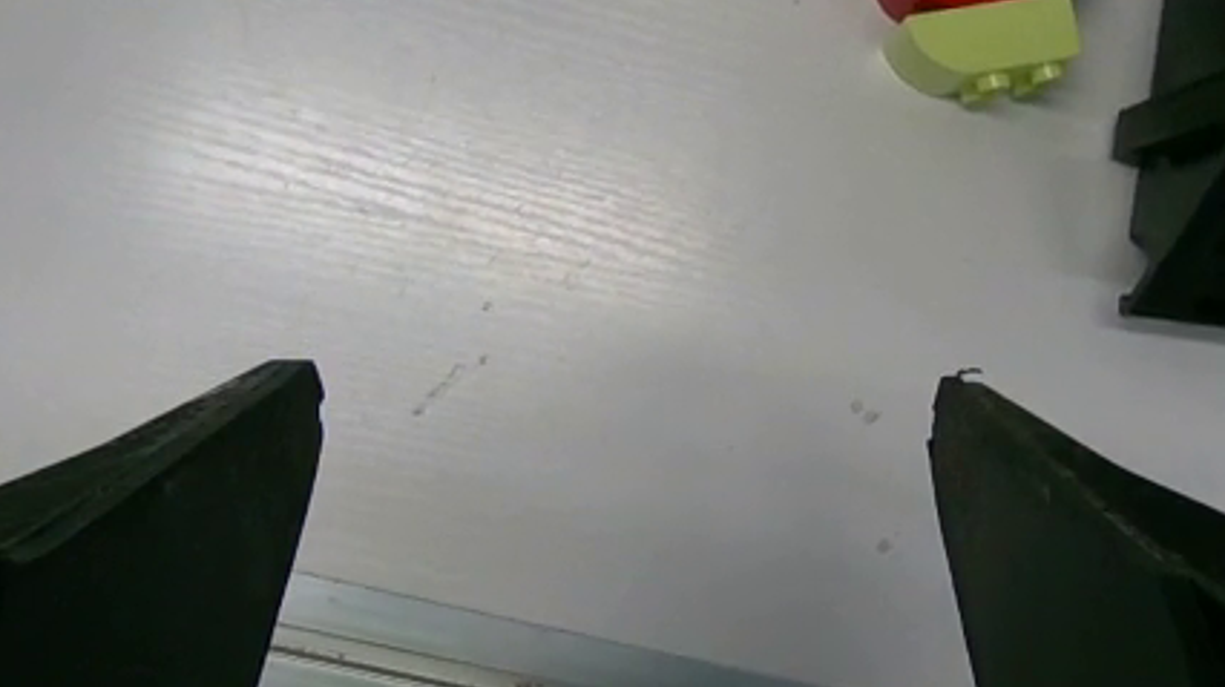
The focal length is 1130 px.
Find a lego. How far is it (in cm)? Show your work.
Position in the image: (982, 53)
Opposite edges: (894, 66), (1076, 39)
Span in the image = sqrt((1076 - 894)^2 + (66 - 39)^2) = 184 px
Actual span ≈ 5.1 cm
Depth = focal length * actual span / span in the image = 1130 * 5.1 / 184 = 31.3 cm
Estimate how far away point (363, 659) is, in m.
0.34
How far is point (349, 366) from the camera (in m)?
0.34
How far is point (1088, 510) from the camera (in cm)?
9.6
